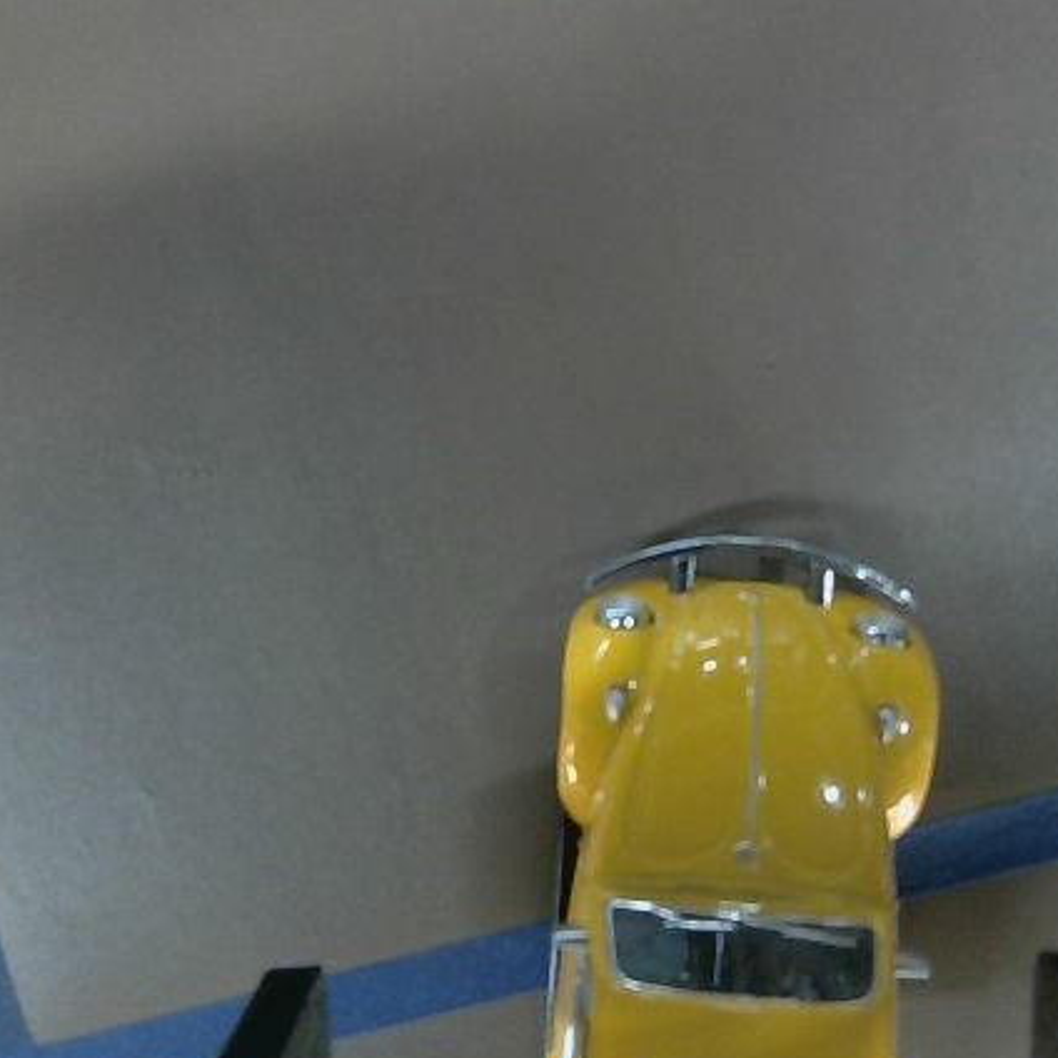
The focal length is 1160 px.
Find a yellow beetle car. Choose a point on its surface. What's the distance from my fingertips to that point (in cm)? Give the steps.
Where the fingertips would meet: pixel (672, 995), depth ≈ 16.0 cm
Yellow beetle car: pixel (752, 677), depth ≈ 14.2 cm
Forward = object depth − fingertip depth = 14.2 − 16.0 = -1.8 cm
Right of the fingertips ≈ 0.8 cm
Down from the fingertips ≈ -4.6 cm
Distance = √(forward² + right² + down²) = √((-1.8)² + 0.8² + (-4.6)²) = 5.0 cm
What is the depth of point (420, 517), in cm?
16.6
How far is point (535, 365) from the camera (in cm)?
16.3
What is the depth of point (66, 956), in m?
0.174
